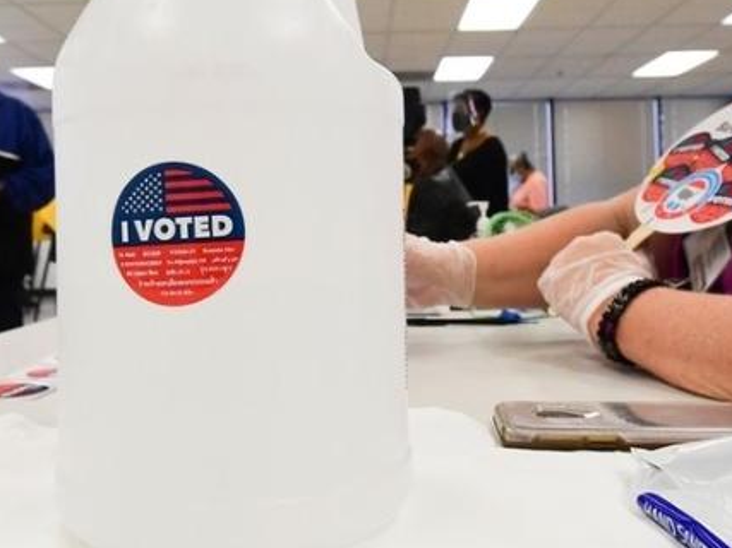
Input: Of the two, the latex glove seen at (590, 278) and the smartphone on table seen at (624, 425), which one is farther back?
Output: The latex glove.
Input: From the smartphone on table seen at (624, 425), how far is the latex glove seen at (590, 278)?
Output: 207 millimetres.
